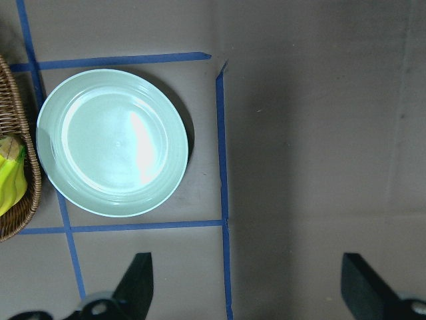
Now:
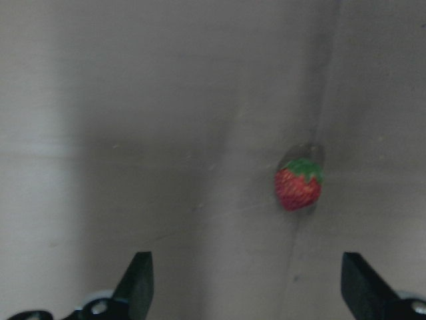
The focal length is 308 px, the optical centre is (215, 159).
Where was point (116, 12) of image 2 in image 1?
out of view
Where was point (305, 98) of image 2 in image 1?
out of view
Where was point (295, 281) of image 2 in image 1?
[404, 95]
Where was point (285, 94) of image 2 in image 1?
out of view
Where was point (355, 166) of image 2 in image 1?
out of view
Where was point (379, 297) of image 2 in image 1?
on the gripper
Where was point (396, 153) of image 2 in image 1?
out of view
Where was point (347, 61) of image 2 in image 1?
out of view
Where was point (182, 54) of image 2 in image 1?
out of view
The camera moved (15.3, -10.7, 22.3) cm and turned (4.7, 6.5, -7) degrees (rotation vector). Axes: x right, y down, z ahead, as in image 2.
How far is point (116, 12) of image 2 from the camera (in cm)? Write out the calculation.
Same point in image 1: out of view, so can't triangulate
Depth ≈ 16.8 cm
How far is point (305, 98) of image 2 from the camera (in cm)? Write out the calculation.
Same point in image 1: out of view, so can't triangulate
Depth ≈ 18.8 cm
